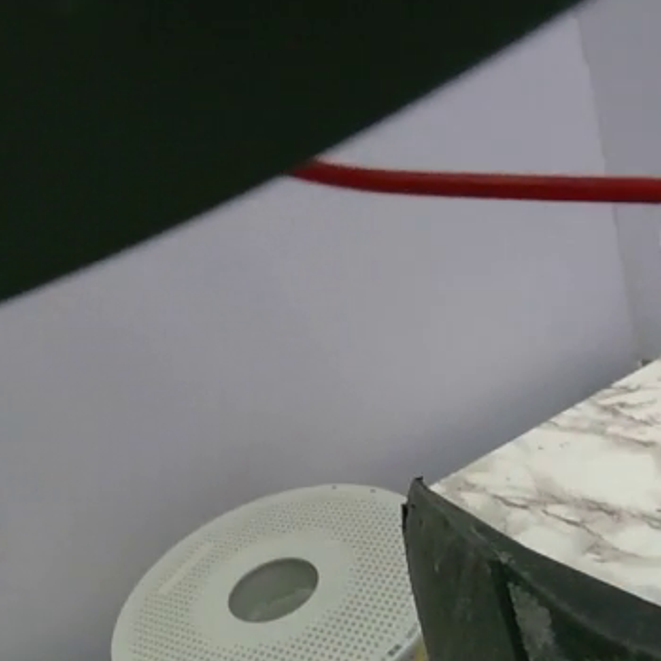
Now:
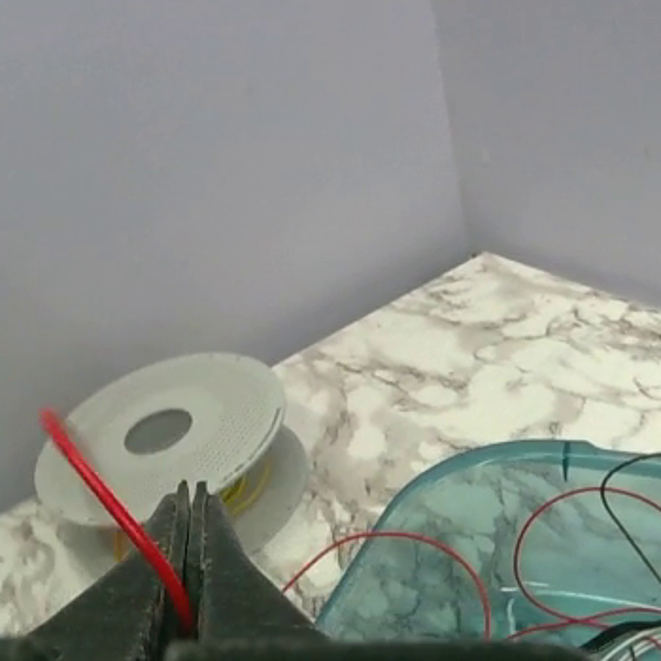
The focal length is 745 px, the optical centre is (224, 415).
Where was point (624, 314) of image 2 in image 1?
out of view
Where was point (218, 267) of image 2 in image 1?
[337, 379]
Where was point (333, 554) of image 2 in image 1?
out of view
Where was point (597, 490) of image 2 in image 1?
out of view
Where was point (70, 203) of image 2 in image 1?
[163, 304]
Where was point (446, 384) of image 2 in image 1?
[656, 525]
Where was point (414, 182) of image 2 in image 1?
[570, 275]
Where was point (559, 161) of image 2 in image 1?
out of view
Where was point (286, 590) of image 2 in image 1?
out of view
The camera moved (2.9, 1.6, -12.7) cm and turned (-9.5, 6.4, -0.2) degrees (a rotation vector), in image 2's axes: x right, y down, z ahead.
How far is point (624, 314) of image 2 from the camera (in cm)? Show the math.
Match in image 1: out of view, so can't triangulate
Depth ~ 60.6 cm
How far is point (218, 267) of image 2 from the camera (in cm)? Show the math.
Match in image 1: (337, 379)
Lens distortion: small
Corrected for the turn = (337, 379) rotated by (9.5, -6.4, 0.2) degrees = (255, 254)
Parallax in x = 255 - 218 = 37 px
Pixels from centre = 255 - 224 = 31 px
Depth = (focal length * move right - pixels from centre * move ahead) / parallax = (745 * 2.9 - 31 * (-12.7)) / 37 = (2160.5 - (-393.7)) / 37 = 2554.2 / 37 = 69.0 cm
